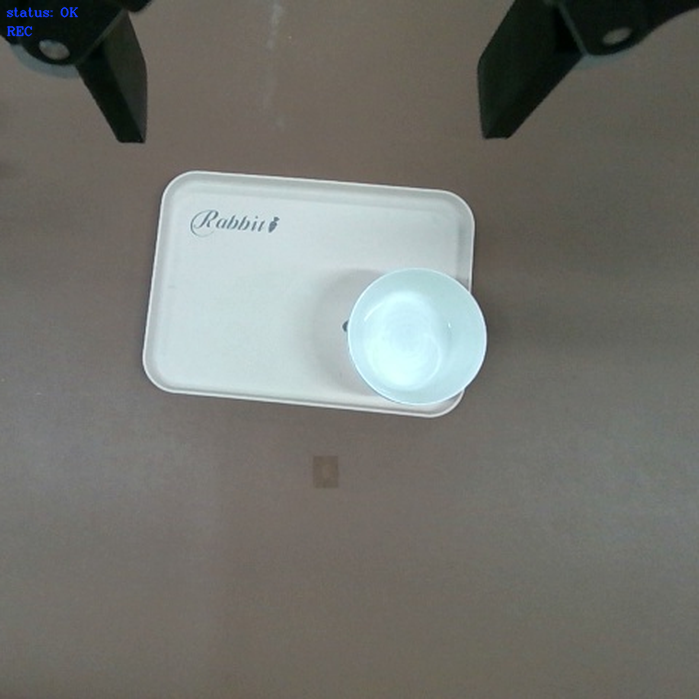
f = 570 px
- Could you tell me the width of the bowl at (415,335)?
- 119 mm
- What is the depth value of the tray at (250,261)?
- 559 mm
